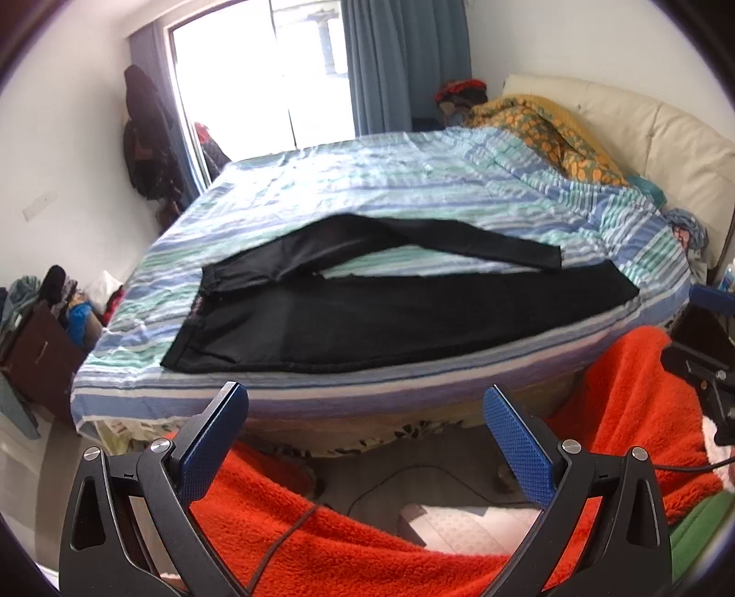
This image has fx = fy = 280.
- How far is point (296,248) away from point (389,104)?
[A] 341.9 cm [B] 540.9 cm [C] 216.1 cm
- [C]
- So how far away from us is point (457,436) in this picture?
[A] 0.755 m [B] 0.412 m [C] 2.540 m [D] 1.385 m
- [A]
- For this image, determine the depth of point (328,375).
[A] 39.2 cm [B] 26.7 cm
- [A]
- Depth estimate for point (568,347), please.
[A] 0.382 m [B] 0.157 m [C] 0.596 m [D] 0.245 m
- [A]
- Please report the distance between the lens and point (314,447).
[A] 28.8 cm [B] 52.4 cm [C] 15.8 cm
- [B]
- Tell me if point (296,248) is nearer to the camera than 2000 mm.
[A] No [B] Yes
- [B]
